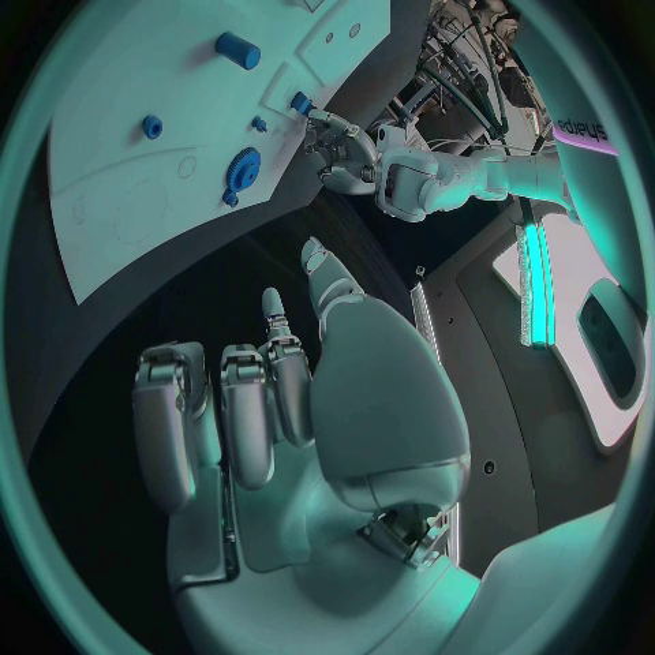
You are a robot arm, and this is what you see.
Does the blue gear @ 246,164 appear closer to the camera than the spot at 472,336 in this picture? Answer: Yep.
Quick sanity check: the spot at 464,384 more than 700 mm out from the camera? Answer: Yep.
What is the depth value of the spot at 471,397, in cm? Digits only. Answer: 120.2
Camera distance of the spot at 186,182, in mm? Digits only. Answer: 150
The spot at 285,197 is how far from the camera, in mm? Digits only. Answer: 483
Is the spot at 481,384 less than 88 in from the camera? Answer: Yep.
